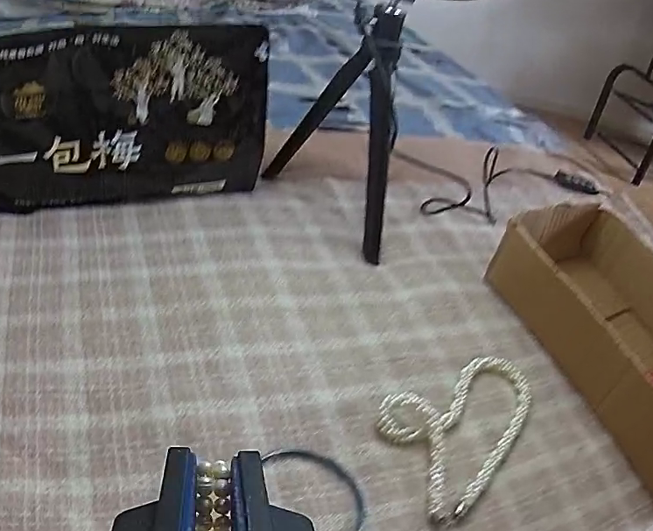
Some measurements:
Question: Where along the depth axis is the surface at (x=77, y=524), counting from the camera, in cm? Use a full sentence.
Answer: From where the picture was taken, the surface at (x=77, y=524) is about 21.3 centimeters away.

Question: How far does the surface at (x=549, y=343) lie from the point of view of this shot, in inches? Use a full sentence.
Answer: The surface at (x=549, y=343) lies at roughly 15.6 inches from the camera.

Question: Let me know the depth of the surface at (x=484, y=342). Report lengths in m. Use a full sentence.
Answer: The camera sees the surface at (x=484, y=342) at a depth of 0.392 meters.

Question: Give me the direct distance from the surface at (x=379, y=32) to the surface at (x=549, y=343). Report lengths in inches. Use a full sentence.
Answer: The vector from the surface at (x=379, y=32) to the surface at (x=549, y=343) has a length of 10.6 inches.

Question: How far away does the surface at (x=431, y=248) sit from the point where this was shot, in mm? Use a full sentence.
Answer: The camera is separated from the surface at (x=431, y=248) by 470 millimeters.

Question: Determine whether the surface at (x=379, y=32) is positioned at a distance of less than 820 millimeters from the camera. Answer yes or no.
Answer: yes

